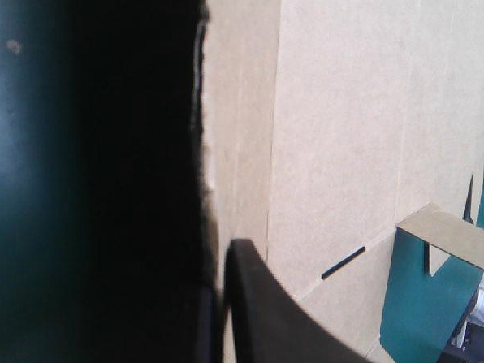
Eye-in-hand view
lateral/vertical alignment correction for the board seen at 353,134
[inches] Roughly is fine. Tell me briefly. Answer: About 3 inches to the right and 0 inches up.
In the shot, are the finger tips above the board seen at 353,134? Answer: No.
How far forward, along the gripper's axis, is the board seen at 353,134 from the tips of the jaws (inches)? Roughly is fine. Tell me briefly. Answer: Approx. 4 inches.
